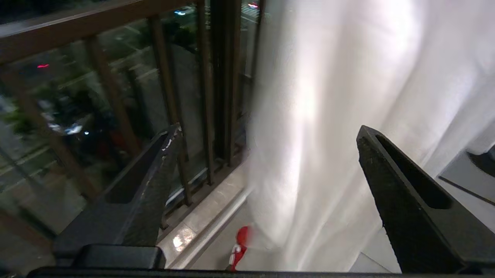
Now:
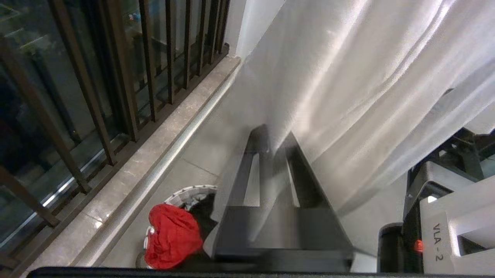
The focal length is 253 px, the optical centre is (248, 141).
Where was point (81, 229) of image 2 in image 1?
[180, 236]
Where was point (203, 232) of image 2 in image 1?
hidden
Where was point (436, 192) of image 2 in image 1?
out of view
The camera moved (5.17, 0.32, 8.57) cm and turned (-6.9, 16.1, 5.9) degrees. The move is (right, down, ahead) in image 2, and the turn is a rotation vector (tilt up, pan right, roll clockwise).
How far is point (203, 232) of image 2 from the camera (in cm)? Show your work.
In image 1: hidden, so can't triangulate
Estimated depth: about 84.6 cm
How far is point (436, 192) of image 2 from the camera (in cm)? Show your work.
In image 1: out of view, so can't triangulate
Estimated depth: about 47.9 cm
